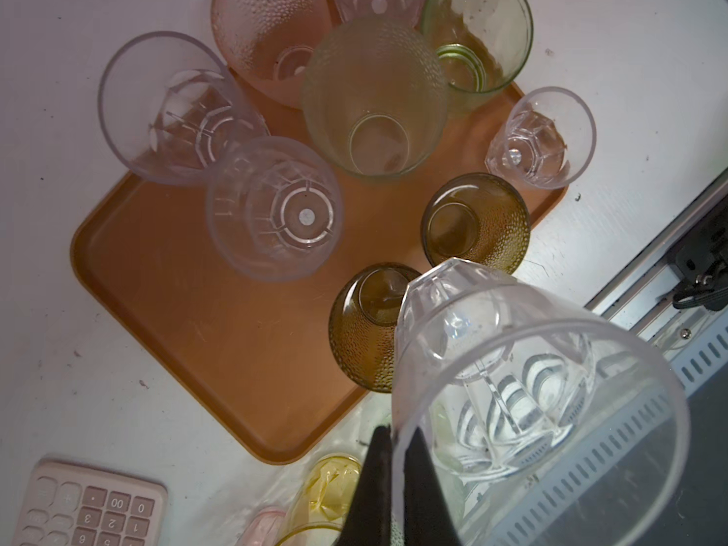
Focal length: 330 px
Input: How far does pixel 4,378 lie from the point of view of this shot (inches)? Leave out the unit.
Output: 13.3
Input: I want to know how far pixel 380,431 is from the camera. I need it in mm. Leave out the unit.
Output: 92
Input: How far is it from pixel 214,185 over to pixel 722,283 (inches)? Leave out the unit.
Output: 16.7
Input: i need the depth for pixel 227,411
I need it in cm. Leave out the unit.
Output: 32.3
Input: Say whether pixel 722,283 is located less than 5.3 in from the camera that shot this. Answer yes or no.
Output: no
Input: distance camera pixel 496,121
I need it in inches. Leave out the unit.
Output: 10.9
